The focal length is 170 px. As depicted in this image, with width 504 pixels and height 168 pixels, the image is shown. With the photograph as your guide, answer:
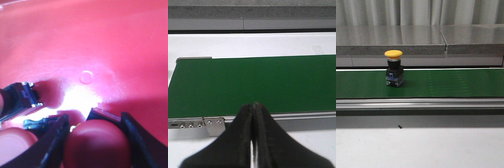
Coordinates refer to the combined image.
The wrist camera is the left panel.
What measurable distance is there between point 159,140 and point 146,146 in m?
0.117

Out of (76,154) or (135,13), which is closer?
(76,154)

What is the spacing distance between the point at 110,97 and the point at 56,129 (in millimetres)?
105

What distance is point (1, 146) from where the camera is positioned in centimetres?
12.6

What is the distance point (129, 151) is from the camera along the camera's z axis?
8.8 cm

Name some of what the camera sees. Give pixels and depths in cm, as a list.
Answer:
- red tray (140,53): 18.3 cm
- red button (96,145): 8.9 cm

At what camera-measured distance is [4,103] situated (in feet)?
0.482

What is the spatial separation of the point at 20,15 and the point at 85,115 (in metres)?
0.145

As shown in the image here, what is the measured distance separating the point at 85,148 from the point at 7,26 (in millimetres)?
192

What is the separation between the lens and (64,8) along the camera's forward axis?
205mm

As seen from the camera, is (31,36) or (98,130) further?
(31,36)

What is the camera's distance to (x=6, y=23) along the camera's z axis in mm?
220

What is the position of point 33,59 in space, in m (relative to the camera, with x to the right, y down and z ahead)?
(-0.060, -0.029, 0.211)

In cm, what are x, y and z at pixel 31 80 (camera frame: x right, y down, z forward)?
(-6.2, -0.4, 21.0)

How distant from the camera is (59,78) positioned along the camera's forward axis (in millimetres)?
203

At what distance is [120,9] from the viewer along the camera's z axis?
0.190m

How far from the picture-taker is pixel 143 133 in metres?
0.085
